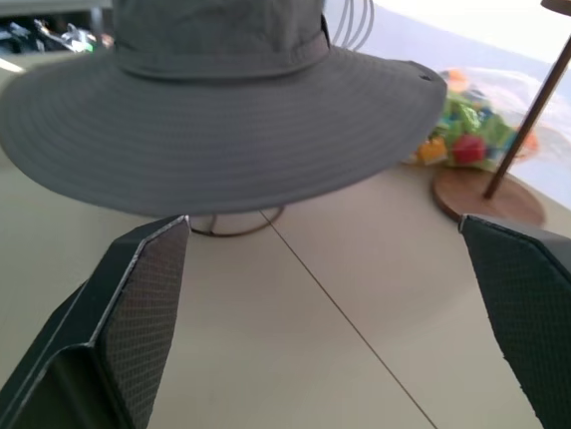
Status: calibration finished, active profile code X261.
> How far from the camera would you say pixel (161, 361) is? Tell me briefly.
Pixel (161, 361) has a depth from the camera of 80 mm.
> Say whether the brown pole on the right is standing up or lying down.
standing up
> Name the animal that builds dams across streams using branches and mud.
the beaver
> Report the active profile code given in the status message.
The active profile code is X261.
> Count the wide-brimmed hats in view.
one
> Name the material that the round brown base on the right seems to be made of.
wood
